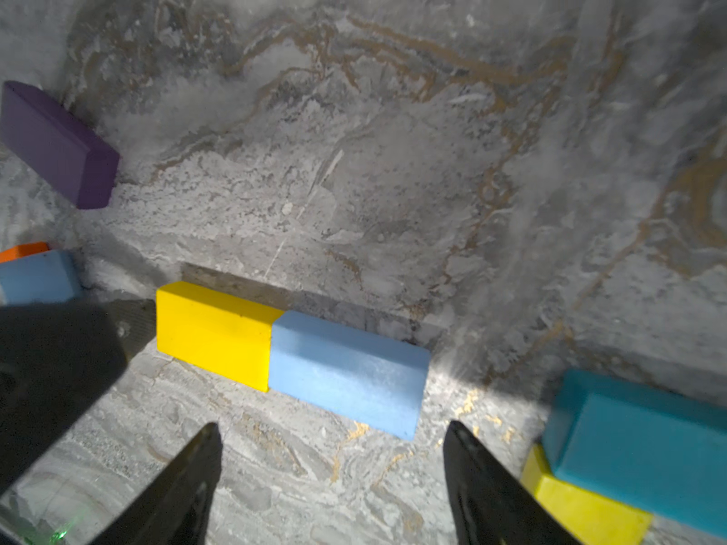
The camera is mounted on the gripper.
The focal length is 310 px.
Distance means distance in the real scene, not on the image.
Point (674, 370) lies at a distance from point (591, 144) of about 6.8 cm.
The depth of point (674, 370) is 10.1 cm.
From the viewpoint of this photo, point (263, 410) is 14.5 cm away.
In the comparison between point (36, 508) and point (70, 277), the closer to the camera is point (70, 277).
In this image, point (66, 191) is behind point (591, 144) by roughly 3.4 cm.
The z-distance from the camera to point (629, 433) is 9.3 cm.
